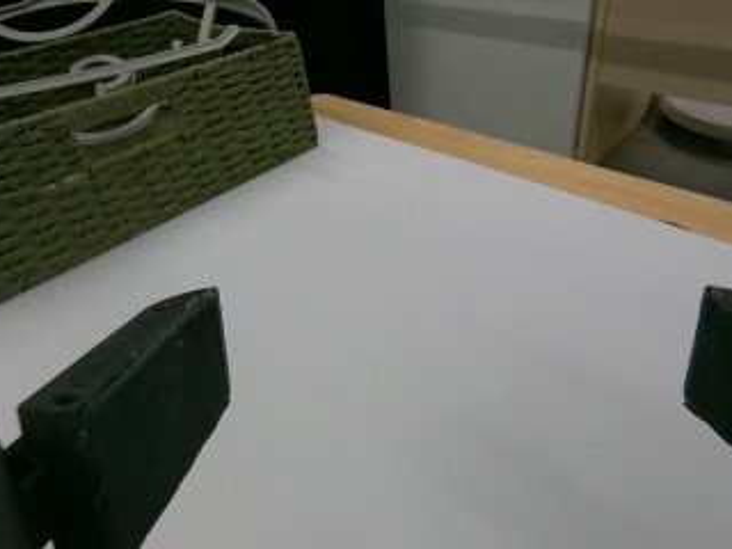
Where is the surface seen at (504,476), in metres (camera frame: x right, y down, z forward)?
(0.071, 0.103, 0.246)

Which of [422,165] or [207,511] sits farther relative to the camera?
[422,165]

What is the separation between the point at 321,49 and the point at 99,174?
1.272 metres

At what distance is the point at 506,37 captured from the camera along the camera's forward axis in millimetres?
1426

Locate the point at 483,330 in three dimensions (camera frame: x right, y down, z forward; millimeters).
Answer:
(79, 37, 324)

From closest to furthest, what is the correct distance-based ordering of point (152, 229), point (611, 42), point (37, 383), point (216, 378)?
point (216, 378)
point (37, 383)
point (152, 229)
point (611, 42)

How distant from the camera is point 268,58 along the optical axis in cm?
49.9

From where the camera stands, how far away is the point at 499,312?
0.335 m

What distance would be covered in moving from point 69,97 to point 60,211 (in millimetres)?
266

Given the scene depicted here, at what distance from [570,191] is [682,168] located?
1.359 metres

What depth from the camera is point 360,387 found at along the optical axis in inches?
11.92

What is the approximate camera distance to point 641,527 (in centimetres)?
21.6

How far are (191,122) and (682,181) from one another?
4.984 feet

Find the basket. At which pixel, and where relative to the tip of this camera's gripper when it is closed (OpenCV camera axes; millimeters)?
(122, 149), offset (-224, -112, 329)

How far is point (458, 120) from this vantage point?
1686 mm

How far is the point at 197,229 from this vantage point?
469 millimetres

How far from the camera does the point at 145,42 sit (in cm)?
64.6

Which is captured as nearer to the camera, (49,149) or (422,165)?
(49,149)
